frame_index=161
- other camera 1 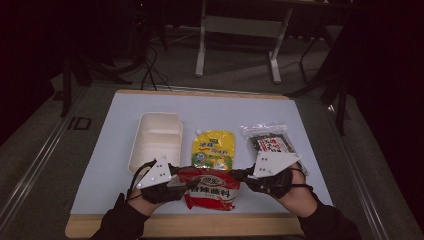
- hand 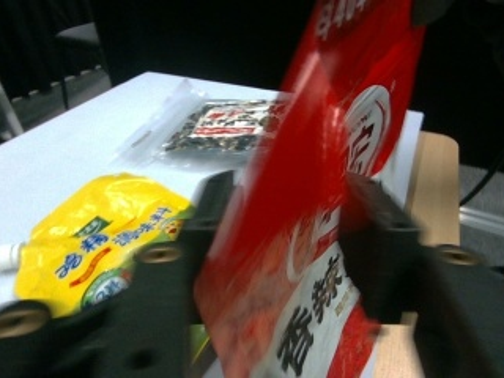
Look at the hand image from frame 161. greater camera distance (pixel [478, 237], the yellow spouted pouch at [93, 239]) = Pixel [478, 237]
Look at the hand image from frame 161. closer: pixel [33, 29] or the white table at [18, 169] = The white table at [18, 169]
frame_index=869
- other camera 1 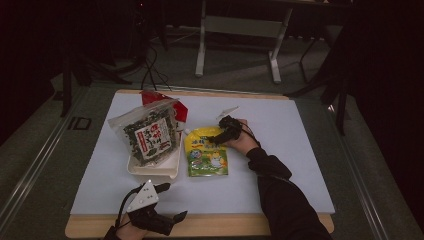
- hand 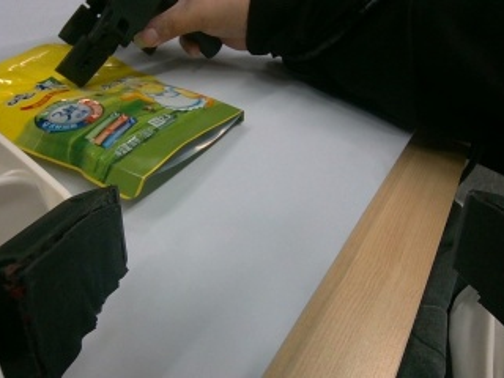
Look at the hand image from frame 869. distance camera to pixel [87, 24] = 31.8 cm
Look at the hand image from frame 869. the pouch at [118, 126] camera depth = 23.1 cm
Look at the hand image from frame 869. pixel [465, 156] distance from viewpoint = 34.9 cm
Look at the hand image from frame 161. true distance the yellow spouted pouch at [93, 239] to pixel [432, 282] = 27.8 cm
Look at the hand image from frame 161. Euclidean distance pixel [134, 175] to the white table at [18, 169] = 16.2 cm
